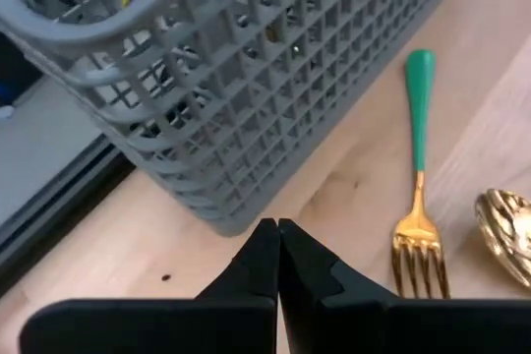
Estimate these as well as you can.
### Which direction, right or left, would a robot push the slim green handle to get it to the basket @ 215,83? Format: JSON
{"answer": "left"}

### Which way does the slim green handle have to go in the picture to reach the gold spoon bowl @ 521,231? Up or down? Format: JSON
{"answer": "down"}

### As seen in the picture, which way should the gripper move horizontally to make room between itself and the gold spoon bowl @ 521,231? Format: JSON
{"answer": "left"}

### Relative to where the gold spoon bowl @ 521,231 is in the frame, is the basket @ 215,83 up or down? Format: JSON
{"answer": "up"}

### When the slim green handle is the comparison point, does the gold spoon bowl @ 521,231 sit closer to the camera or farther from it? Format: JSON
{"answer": "closer"}

